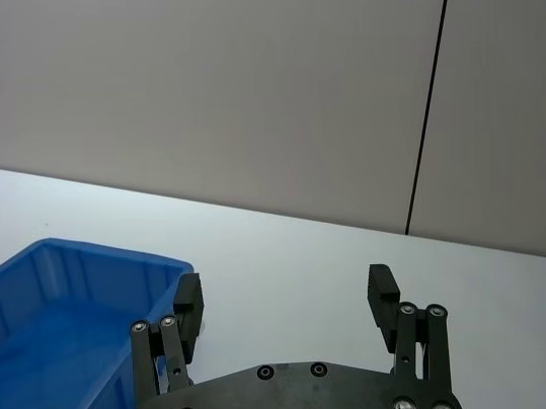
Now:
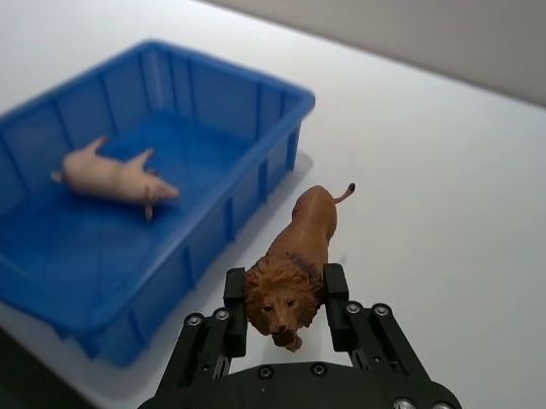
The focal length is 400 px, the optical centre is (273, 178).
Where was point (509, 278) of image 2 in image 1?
hidden
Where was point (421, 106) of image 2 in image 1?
[298, 250]
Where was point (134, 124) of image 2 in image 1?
[28, 319]
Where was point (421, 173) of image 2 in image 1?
[302, 312]
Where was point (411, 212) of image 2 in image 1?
[295, 351]
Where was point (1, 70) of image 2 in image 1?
out of view
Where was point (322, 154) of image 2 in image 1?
[213, 312]
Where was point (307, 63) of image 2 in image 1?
[197, 228]
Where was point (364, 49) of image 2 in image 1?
[246, 207]
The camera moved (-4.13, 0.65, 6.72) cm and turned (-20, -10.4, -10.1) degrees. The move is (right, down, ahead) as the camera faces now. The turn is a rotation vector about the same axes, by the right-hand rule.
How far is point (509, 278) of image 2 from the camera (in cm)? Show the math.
Same point in image 1: hidden, so can't triangulate
Depth by eye ≈ 29.4 cm
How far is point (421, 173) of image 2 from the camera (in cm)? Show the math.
Same point in image 1: (302, 312)
Lens distortion: small
Corrected for the turn = (302, 312) rotated by (20, 10.4, 10.1) degrees = (362, 179)
Shift in x = 362 − 421 = -59 px
Pixels from centre = 362 − 273 = 89 px
Depth = (focal length × move right − pixels from centre × move ahead) / shift = (400 × (-4.13) − 89 × 6.72) / (-59) = (-1652 − 598.08) / (-59) = -2250.08 / (-59) = 38.1 cm
